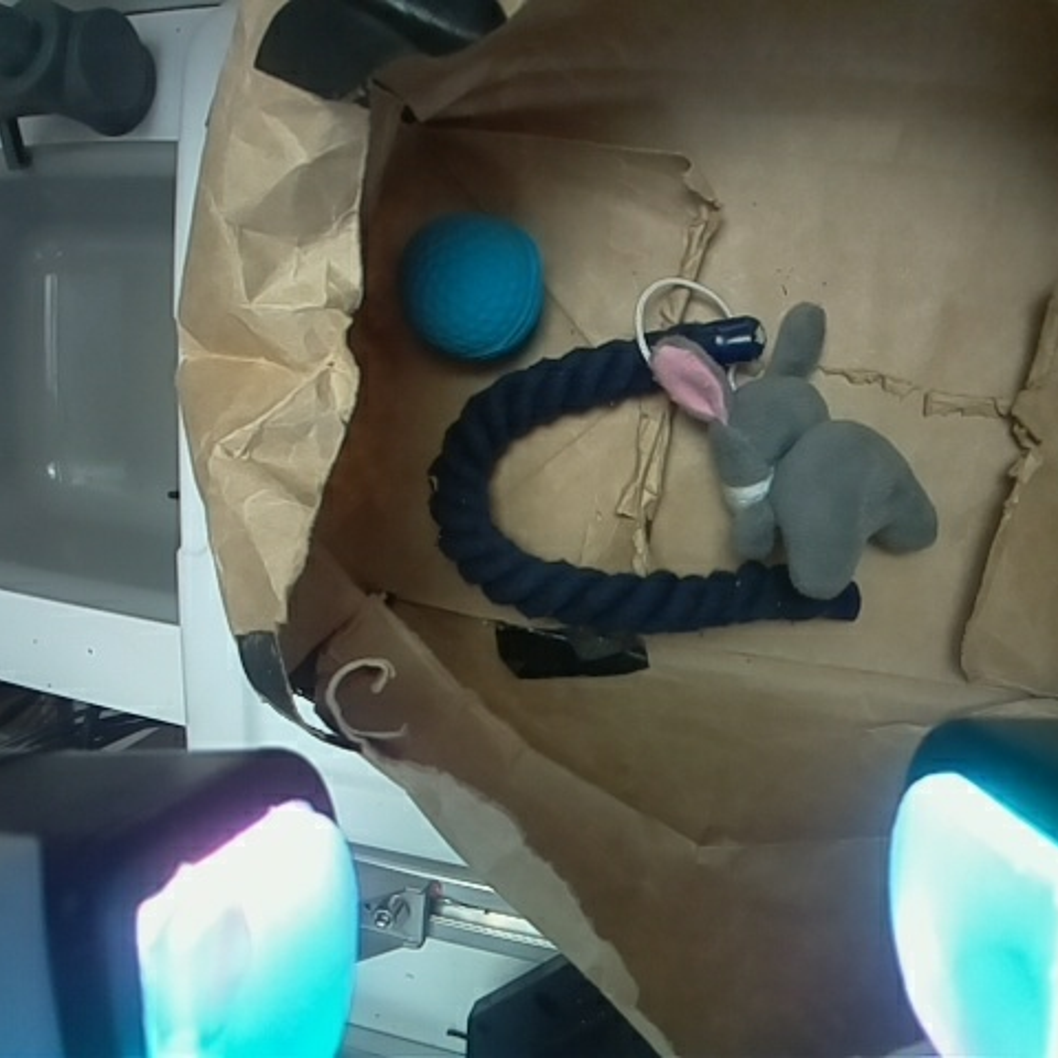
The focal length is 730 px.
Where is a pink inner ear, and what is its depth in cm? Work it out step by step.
Position in the image: (691, 375)
Edge pixels: (657, 344), (726, 413)
Size in pixels = sqrt((726 - 657)^2 + (413 - 344)^2) = 98 px
Physical size: about 2.6 cm
Depth = focal length * physical size / size in pixels = 730 * 2.6 / 98 = 19.4 cm
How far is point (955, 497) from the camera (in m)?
0.215
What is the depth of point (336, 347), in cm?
13.3
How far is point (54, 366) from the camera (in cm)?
33.9
